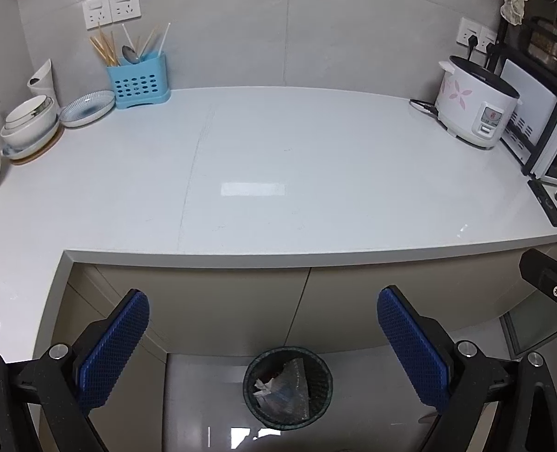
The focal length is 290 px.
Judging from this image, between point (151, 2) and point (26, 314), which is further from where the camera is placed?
point (151, 2)

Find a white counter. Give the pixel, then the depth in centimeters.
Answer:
(310, 169), 51.8 centimeters

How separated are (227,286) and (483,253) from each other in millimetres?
529

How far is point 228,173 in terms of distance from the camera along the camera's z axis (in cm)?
49.8

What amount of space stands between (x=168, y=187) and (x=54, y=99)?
60.6cm

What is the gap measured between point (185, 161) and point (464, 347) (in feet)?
1.740

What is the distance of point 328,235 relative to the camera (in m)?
0.425

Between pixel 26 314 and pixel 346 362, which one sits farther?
pixel 346 362

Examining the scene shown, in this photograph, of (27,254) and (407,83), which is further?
(407,83)

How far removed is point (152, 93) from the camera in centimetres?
63.9

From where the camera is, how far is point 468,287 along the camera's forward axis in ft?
2.070

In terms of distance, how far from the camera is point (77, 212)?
1.379 ft

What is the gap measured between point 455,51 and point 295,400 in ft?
4.107

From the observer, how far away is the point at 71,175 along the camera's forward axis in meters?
0.480

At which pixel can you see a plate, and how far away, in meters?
[87, 108], 0.642 meters

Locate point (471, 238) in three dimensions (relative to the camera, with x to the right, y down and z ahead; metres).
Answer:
(0.357, 0.027, 0.438)

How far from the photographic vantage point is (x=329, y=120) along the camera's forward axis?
63.6 cm

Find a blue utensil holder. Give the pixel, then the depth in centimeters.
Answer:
[138, 80], 60.1 centimeters

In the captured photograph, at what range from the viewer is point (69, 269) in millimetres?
384

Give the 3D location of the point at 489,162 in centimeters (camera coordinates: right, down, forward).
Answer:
(57.7, -16.3, 60.6)
